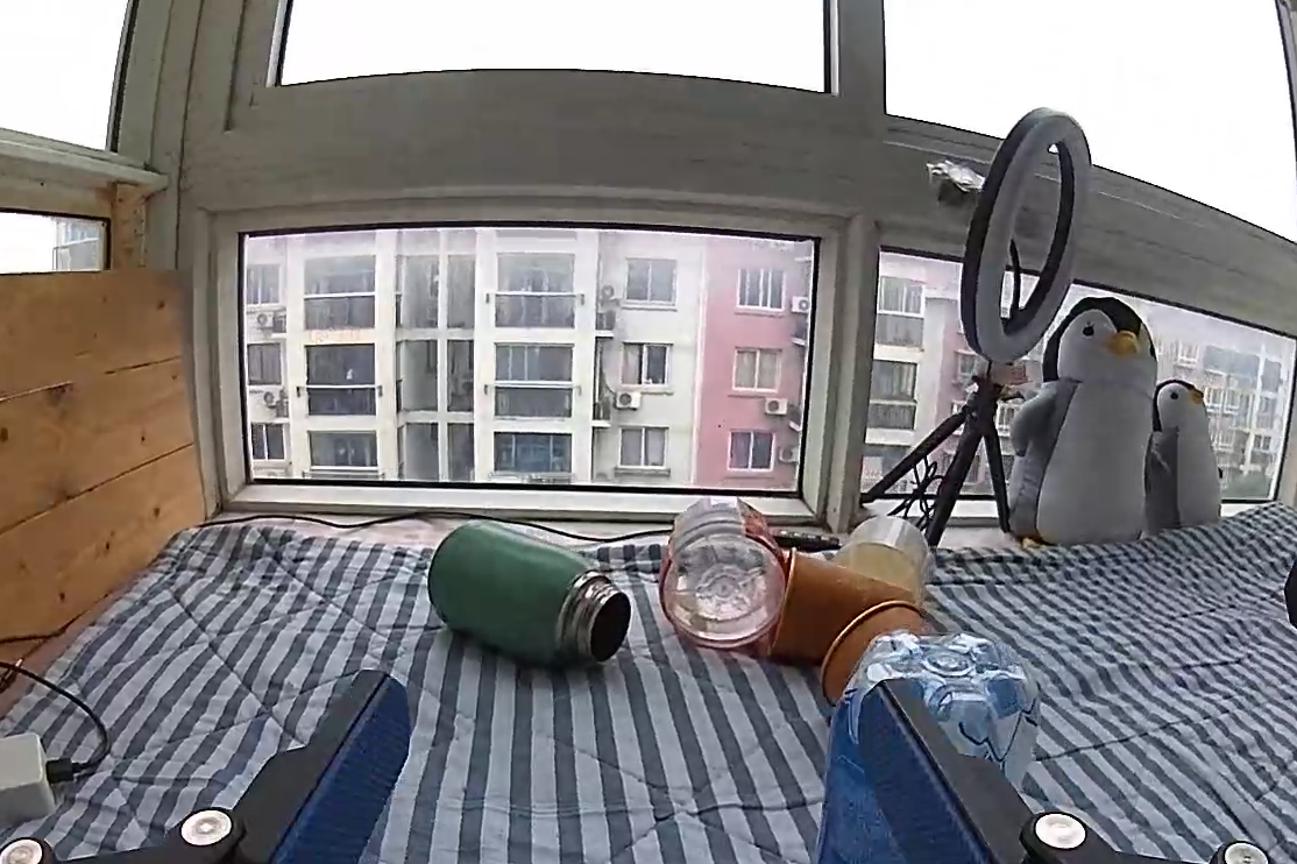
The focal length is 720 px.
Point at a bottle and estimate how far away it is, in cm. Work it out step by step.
Position in the image: (724, 566)
Edges: (660, 572), (784, 572)
Size in the image = 784 - 660 = 124 px
Actual size ≈ 8.1 cm
Distance from the camera = focal length × actual size / size in the image = 720 × 8.1 / 124 = 47.0 cm
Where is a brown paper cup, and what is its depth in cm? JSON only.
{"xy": [899, 614], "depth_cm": 36.9}
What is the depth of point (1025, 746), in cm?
18.4
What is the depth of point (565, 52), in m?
0.644
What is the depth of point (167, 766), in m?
0.290
